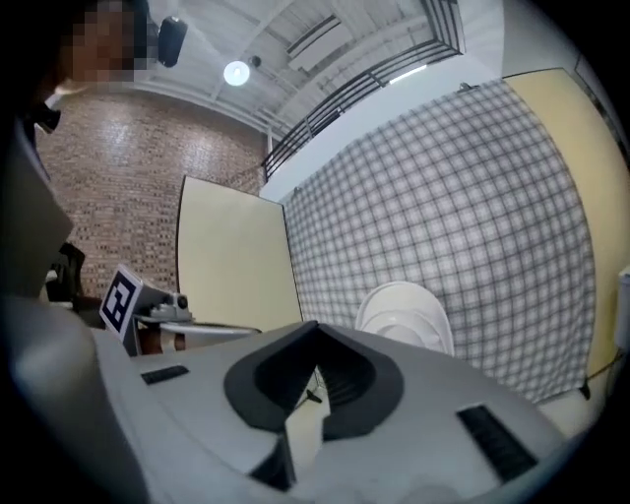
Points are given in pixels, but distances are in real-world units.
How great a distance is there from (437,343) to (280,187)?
8.778ft

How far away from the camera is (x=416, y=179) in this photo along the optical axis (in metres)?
0.577

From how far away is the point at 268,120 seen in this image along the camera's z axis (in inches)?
123.62

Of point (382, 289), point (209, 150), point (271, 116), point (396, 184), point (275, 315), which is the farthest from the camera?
point (271, 116)

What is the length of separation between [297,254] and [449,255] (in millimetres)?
1034

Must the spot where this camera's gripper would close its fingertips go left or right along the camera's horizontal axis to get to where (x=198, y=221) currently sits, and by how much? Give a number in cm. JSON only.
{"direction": "left", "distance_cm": 72.3}

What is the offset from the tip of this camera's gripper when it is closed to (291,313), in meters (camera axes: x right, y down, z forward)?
(-0.194, 0.479, 1.082)

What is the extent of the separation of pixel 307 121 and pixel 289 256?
2459mm

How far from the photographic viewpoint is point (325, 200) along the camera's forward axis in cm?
98.6

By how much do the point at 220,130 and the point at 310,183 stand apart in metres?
3.366

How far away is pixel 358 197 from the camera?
79.3 centimetres

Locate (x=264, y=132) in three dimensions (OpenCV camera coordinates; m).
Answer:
(-1.475, -3.385, 3.482)

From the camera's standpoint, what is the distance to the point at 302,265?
3.939ft

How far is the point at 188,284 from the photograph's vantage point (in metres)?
0.665

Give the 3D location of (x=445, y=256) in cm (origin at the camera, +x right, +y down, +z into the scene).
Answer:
(54.2, 2.5, 50.7)

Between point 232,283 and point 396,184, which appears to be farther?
point 232,283

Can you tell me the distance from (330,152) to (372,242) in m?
1.526

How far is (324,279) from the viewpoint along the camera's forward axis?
3.330 feet

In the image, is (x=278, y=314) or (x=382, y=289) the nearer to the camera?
(x=382, y=289)

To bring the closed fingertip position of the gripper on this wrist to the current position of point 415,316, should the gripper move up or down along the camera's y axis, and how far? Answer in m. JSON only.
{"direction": "down", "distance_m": 0.156}

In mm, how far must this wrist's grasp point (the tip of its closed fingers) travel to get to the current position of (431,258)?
669

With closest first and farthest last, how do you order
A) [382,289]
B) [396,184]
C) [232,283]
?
[382,289]
[396,184]
[232,283]

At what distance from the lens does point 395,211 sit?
65.3 cm

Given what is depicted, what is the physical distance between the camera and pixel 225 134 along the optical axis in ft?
8.505

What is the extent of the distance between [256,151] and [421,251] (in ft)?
13.774

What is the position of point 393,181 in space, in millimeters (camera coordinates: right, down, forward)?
(384, -342, 652)

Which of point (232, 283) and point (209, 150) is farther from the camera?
point (209, 150)
